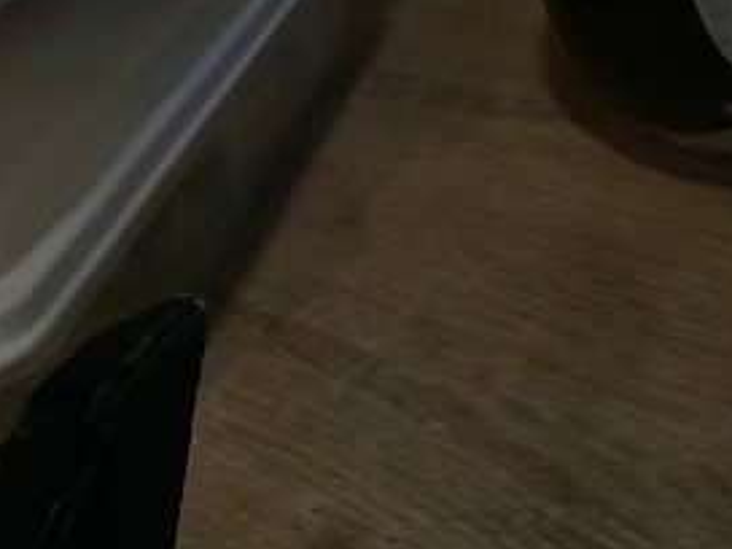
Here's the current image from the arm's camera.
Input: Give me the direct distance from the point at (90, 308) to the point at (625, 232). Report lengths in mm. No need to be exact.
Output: 127 millimeters.
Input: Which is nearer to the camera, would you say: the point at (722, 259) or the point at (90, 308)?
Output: The point at (90, 308).
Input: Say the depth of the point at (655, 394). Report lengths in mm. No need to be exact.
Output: 219 millimeters.
